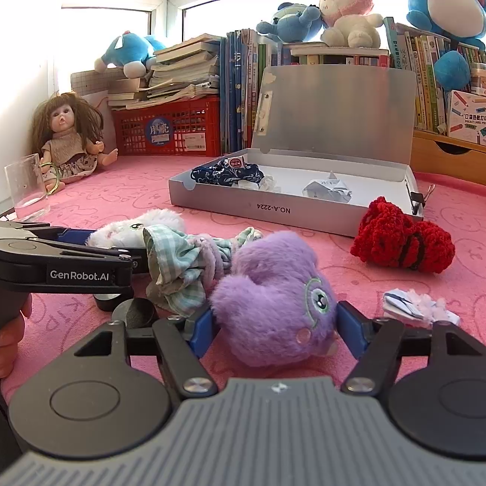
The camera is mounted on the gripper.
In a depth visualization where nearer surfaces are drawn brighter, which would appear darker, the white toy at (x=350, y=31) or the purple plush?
the white toy
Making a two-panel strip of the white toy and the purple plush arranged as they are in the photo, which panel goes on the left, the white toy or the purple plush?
the purple plush
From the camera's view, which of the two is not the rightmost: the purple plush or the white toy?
the purple plush
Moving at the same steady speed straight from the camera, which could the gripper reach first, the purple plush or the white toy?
the purple plush
